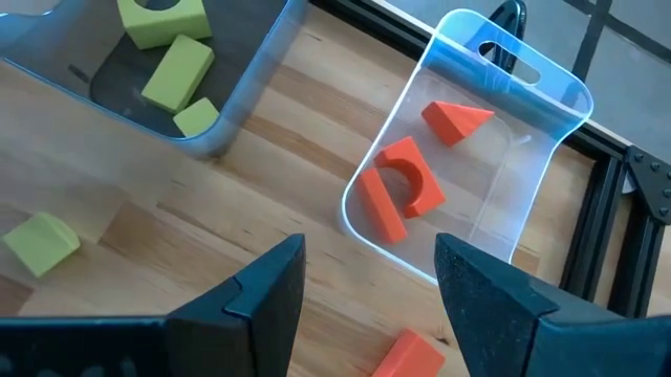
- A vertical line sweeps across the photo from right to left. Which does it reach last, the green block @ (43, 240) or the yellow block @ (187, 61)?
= the green block
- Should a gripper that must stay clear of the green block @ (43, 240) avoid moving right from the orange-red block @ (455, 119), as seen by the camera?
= no
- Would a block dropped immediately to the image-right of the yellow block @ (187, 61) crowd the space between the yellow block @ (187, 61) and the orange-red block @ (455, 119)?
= yes
